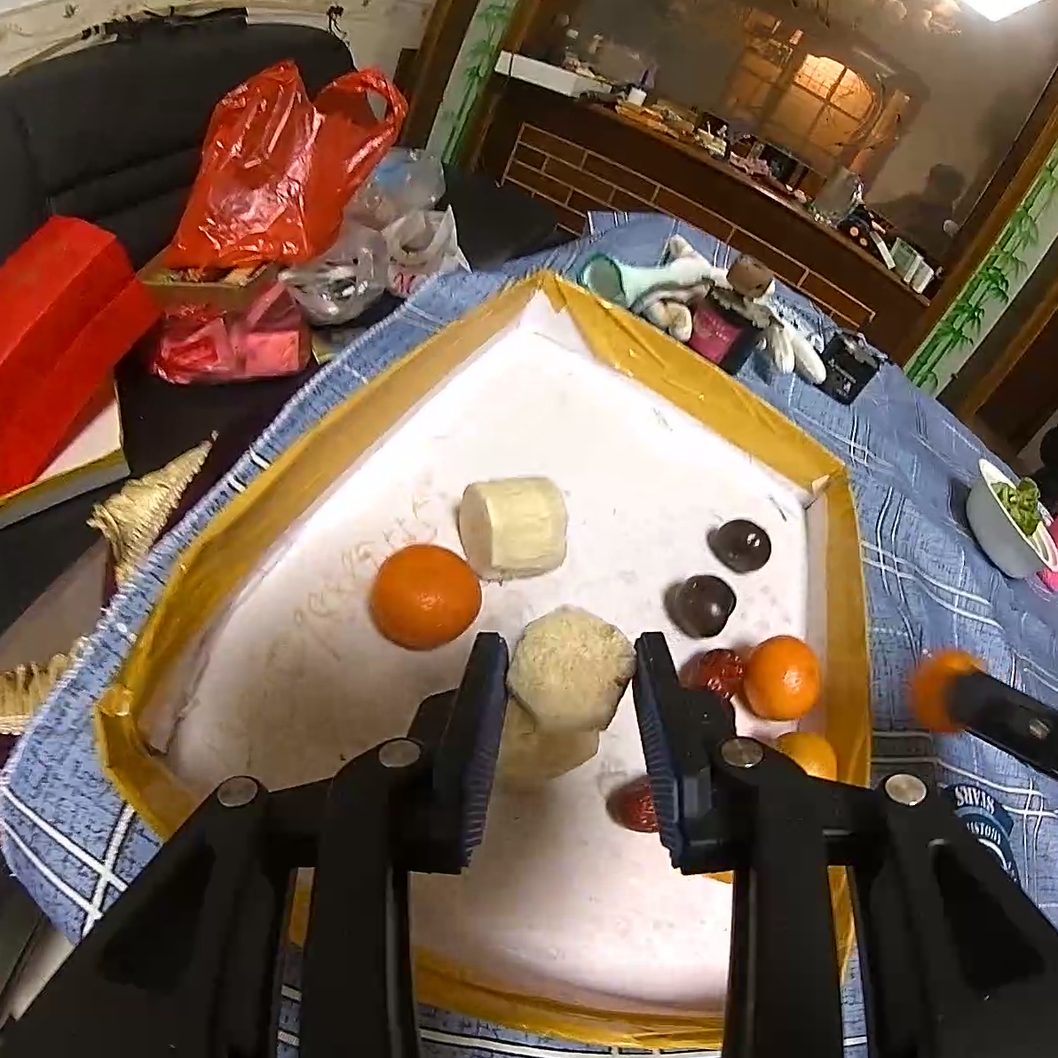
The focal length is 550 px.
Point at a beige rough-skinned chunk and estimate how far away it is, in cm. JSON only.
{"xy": [572, 667], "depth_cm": 11.3}
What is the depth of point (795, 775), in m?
0.07
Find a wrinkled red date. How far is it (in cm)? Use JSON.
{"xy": [630, 803], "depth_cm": 16.6}
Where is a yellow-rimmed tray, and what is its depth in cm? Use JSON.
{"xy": [261, 667], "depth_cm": 14.4}
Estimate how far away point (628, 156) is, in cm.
107.4
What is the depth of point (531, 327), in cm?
32.3
